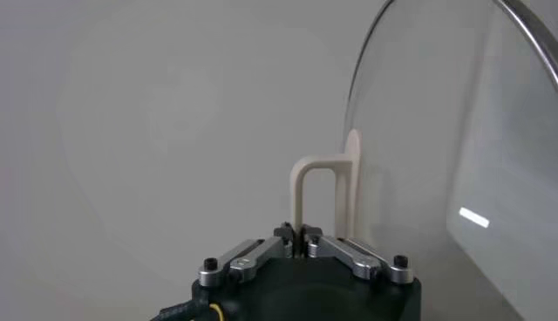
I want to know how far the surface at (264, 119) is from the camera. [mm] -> 549 mm
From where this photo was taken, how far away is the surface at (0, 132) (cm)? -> 56.8 cm
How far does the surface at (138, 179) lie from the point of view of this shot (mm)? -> 597 mm
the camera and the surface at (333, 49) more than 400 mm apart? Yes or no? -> yes
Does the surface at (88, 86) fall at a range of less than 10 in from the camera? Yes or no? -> no
